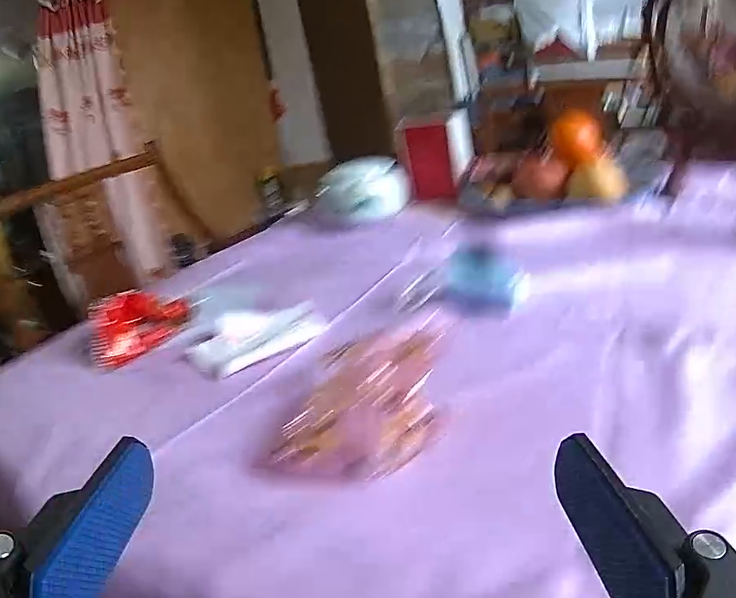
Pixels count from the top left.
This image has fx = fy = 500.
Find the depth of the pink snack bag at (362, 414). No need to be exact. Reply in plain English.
Along the camera's viewing axis, the pink snack bag at (362, 414) is 252 mm out.
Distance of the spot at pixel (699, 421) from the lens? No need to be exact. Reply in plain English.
The spot at pixel (699, 421) appears at a camera distance of 225 mm.
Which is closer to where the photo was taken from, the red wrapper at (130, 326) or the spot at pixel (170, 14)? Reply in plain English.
Between the red wrapper at (130, 326) and the spot at pixel (170, 14), the lens is nearest to the red wrapper at (130, 326).
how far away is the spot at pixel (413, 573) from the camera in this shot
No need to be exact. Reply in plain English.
Measured from the camera, the spot at pixel (413, 573) is 177 mm away.
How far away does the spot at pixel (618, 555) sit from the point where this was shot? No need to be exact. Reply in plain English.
In this image, the depth of the spot at pixel (618, 555) is roughly 76 mm.
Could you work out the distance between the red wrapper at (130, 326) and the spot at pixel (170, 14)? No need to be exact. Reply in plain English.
The straight-line distance between the red wrapper at (130, 326) and the spot at pixel (170, 14) is 2249 mm.
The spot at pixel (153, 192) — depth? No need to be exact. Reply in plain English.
The camera's distance to the spot at pixel (153, 192) comes out to 1986 mm.
